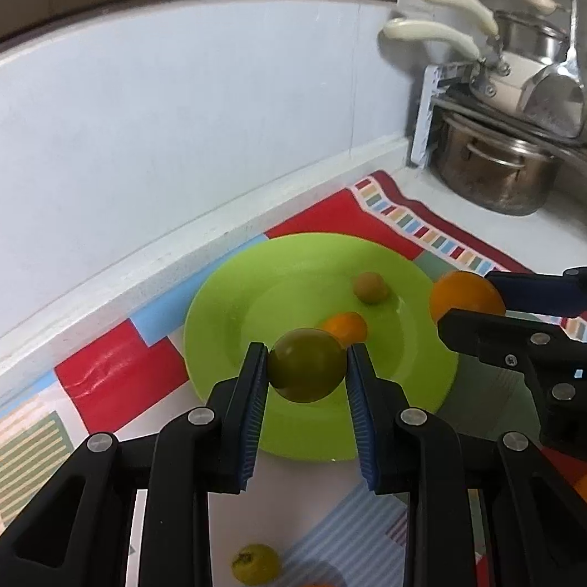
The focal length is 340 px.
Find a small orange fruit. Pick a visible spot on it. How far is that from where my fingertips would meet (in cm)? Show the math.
Where the fingertips would meet: pixel (305, 354), depth ≈ 13.1 cm
Small orange fruit: pixel (346, 327), depth ≈ 25.0 cm
Forward = object depth - fingertip depth = 25.0 - 13.1 = 11.9 cm
Right of the fingertips ≈ 3.0 cm
Down from the fingertips ≈ 1.1 cm
Straight-line distance = √(forward² + right² + down²) = √(11.9² + 3.0² + 1.1²) = 12.3 cm
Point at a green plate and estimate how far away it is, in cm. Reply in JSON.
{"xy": [221, 310], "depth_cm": 27.9}
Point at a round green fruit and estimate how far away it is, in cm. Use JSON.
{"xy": [307, 363], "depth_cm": 11.0}
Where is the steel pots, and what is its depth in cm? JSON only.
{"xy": [494, 172], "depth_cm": 38.3}
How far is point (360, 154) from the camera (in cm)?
42.1
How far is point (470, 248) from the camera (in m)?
0.364
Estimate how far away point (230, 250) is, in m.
0.325
